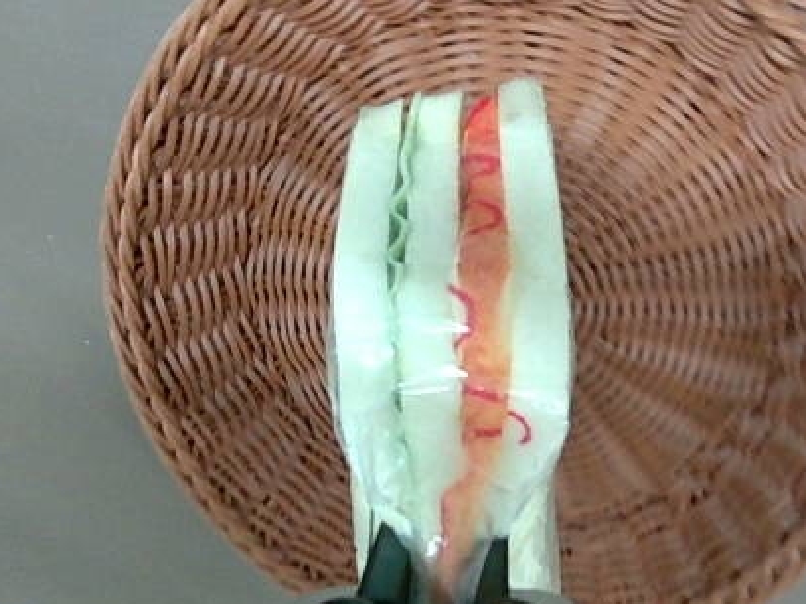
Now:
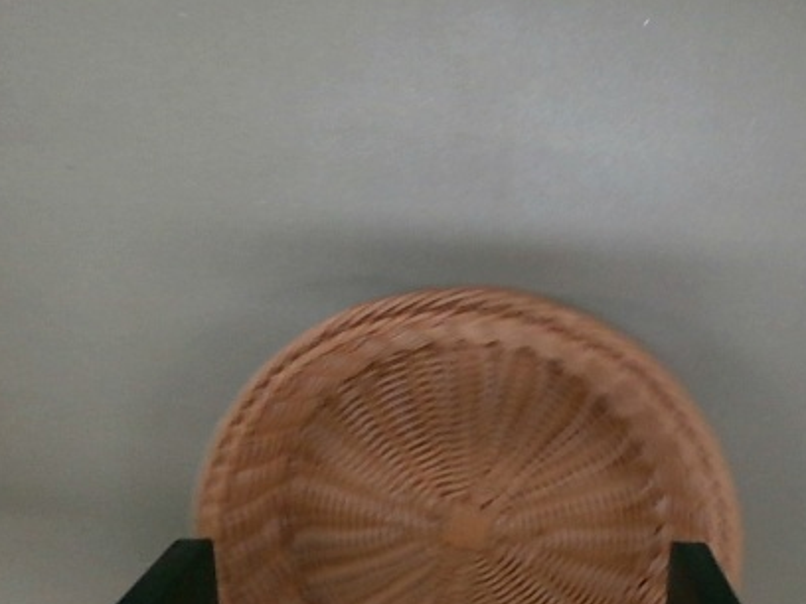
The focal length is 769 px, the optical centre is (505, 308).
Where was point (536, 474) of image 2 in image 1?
[627, 247]
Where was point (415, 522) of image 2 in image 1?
hidden
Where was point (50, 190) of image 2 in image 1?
out of view
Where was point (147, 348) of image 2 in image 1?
out of view
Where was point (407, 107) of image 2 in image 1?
out of view
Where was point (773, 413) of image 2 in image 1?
out of view
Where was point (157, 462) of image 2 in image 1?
[89, 92]
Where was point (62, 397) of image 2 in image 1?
out of view
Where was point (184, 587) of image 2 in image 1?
on the gripper
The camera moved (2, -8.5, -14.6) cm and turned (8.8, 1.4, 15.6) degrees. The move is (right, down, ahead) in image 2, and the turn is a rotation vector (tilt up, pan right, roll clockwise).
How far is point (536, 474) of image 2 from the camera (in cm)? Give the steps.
Same point in image 1: (627, 247)
Lens distortion: small
Without the rotation = (627, 247) rotated by (-8.8, -1.4, -15.6) degrees = (603, 336)
Disparity in y = 336 - 474 = -138 px
Pixels from centre = 336 - 308 = 28 px
Depth = (focal length · move down - pixels from centre · move ahead) / disparity = (769 · (-8.5) - 28 · (-14.6)) / (-138) = (-6536.5 - (-408.8)) / (-138) = -6127.7 / (-138) = 44.4 cm
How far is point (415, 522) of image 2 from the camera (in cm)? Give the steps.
Same point in image 1: hidden, so can't triangulate
Estimated depth ≈ 44.9 cm
